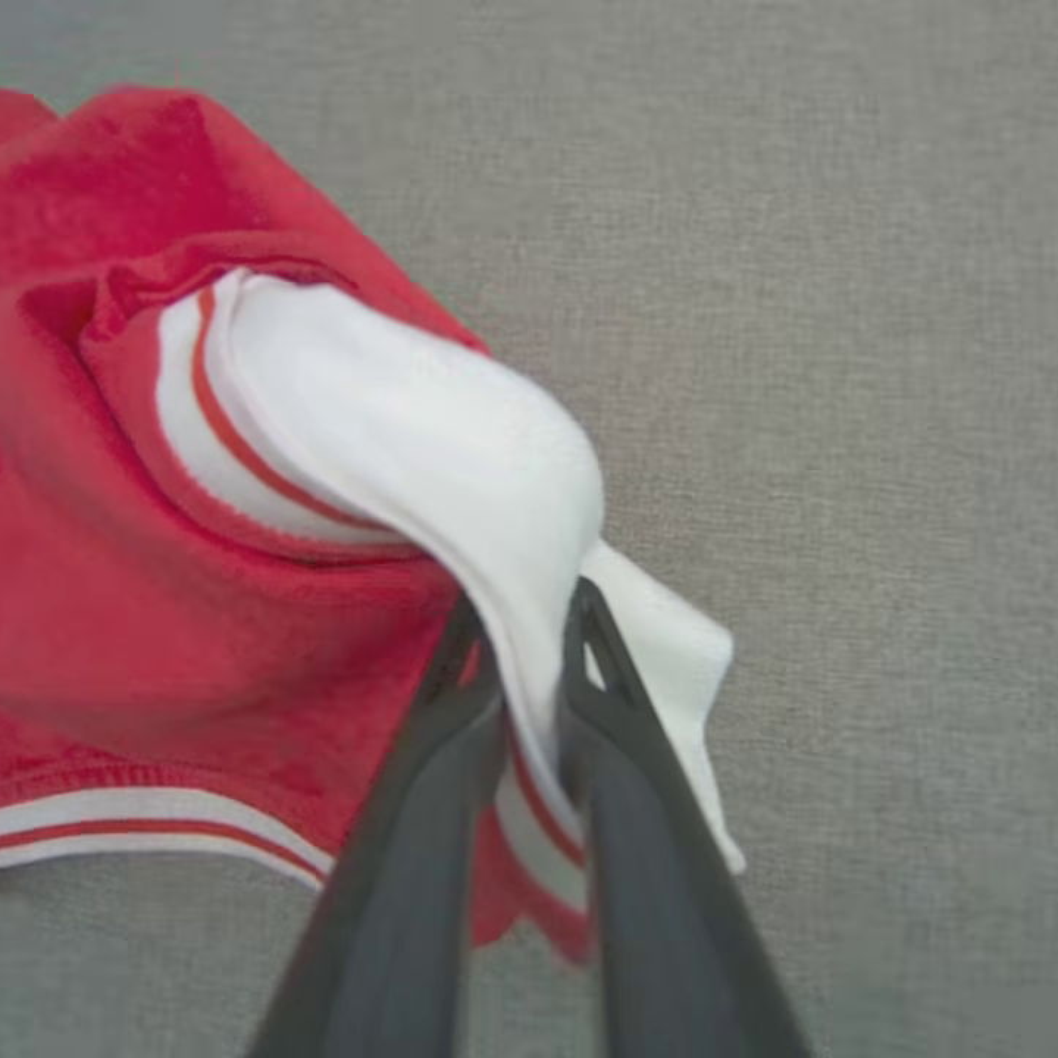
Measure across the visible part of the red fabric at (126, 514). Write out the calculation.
Actual size ~ 15.1 cm
Opposite edges: (87, 105), (153, 785)
Size in the image = sqrt((153 - 87)**2 + (785 - 105)**2) = 683 px
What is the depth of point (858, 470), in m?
0.19
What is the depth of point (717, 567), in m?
0.19
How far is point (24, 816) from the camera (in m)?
0.17
